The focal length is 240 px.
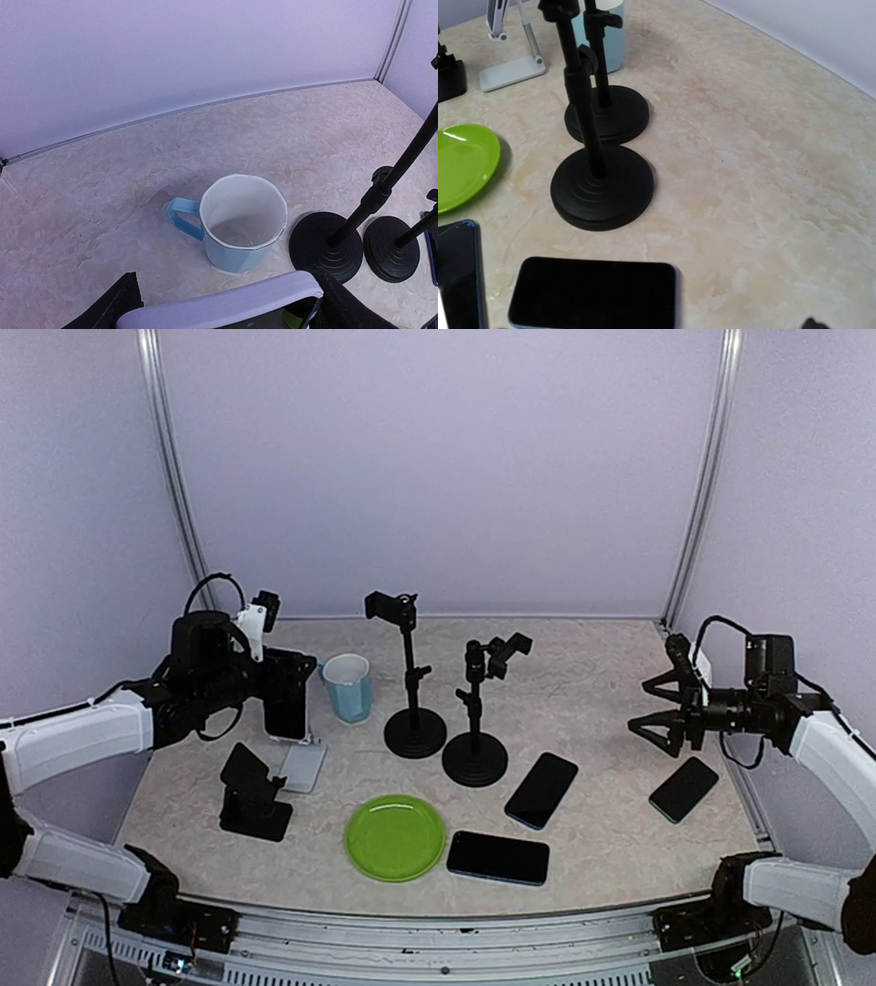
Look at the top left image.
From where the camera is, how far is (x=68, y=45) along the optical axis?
1.077 ft

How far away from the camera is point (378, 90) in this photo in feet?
2.100

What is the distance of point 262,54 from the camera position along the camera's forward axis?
50.8 cm

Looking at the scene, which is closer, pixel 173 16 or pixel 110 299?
pixel 110 299

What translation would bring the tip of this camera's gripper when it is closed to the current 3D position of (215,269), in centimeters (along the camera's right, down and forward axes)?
(-0.6, 8.1, 19.2)

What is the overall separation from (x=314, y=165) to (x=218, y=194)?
0.238 meters

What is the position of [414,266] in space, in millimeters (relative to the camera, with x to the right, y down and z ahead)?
(301, 156, 264)

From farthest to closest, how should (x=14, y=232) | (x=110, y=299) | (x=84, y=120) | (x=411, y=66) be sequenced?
1. (x=411, y=66)
2. (x=84, y=120)
3. (x=14, y=232)
4. (x=110, y=299)

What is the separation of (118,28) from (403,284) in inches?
24.45

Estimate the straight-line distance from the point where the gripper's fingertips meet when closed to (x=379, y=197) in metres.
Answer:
0.182

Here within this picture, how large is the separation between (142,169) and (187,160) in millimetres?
77

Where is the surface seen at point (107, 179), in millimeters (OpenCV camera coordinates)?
(-187, 25, 373)

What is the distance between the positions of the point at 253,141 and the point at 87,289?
1.198ft

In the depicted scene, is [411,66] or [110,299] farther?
[411,66]

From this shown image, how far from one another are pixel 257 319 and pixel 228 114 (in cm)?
45.7

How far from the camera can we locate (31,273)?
0.253 meters

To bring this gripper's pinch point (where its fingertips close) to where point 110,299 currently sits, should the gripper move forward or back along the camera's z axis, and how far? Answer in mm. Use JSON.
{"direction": "back", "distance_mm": 25}

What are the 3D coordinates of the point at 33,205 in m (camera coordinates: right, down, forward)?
(-0.320, 0.071, 0.327)

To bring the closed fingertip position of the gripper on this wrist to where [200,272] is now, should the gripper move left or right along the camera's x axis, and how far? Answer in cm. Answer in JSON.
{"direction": "left", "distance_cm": 2.5}

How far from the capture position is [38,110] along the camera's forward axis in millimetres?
382

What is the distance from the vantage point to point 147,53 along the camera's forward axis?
407 mm

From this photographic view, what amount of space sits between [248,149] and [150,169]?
0.172 meters

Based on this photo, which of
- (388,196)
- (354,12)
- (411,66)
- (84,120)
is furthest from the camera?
(411,66)

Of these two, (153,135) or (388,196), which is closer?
(388,196)

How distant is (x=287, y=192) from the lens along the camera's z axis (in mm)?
371

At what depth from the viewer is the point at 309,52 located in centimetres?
55.0

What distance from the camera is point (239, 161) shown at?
1.346ft
